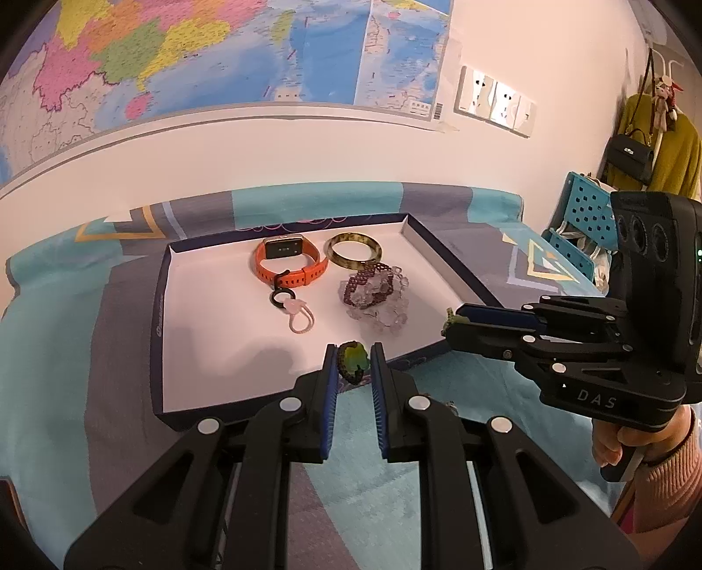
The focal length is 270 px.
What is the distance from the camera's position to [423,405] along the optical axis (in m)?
0.076

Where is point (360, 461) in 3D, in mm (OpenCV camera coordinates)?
(5, 114, 145)

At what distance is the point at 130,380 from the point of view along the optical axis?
0.481 feet

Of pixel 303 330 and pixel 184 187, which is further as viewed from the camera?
pixel 184 187

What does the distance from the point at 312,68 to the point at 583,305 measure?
0.362 metres

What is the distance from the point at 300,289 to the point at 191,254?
125mm

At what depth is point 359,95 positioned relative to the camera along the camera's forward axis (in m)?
0.292

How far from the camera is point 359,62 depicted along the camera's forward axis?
0.259 m

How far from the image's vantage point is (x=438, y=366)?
0.209 m

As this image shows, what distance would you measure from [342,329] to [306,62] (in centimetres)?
30.5

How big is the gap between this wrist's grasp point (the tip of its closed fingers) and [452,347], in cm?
6.2

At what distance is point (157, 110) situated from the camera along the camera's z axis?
7.81 inches

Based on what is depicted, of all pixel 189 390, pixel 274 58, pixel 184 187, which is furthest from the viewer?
pixel 184 187

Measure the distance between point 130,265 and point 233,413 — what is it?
0.750 ft

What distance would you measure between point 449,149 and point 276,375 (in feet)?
1.418

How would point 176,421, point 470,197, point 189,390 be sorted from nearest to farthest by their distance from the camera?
point 176,421, point 189,390, point 470,197

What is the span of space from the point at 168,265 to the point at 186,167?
13.3 cm

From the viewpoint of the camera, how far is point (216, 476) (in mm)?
51

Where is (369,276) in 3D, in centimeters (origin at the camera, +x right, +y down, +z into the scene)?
(1.7, -0.8, 27.2)

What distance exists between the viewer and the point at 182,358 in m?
0.172

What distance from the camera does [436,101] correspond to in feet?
1.094

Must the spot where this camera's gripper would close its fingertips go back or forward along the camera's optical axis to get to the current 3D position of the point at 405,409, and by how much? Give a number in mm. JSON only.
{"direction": "back", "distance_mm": 55}

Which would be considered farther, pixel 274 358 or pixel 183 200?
pixel 183 200

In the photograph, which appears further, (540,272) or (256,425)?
(540,272)

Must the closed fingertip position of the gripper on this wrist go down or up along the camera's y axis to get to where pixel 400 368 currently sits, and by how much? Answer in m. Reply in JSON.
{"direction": "down", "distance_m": 0.029}

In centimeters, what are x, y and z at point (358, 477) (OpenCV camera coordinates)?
(0.4, 12.1, 13.7)

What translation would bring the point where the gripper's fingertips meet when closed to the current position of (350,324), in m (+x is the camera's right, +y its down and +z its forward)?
(-0.001, 0.000, 0.099)
